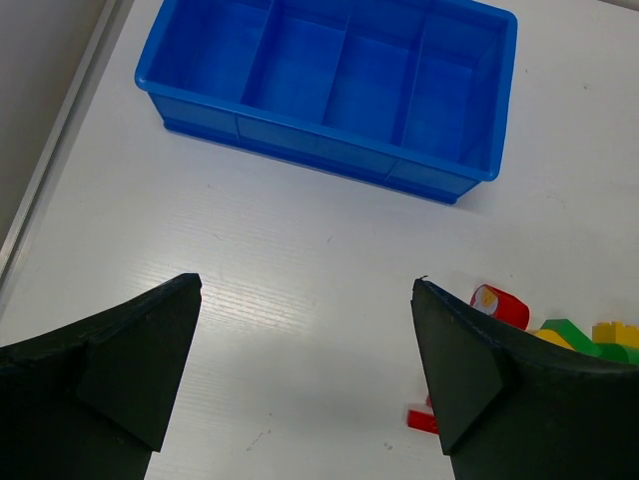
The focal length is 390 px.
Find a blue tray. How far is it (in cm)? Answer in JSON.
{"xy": [382, 92], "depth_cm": 46.1}
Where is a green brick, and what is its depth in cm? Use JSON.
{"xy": [564, 327], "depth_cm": 39.1}
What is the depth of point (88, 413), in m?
0.080
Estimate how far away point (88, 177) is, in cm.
40.5
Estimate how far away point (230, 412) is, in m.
0.368
